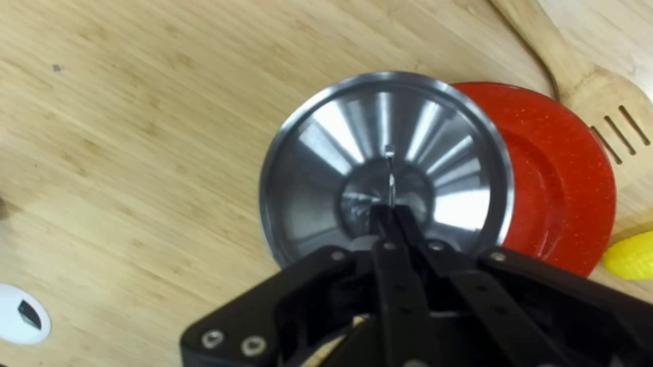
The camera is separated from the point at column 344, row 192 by 0.186 m.
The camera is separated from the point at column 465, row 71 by 0.296 m.
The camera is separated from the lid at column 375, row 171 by 0.182 m.
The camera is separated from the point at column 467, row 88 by 0.281 m.
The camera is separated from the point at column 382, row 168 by 0.181 m.
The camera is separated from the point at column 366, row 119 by 0.178 m.
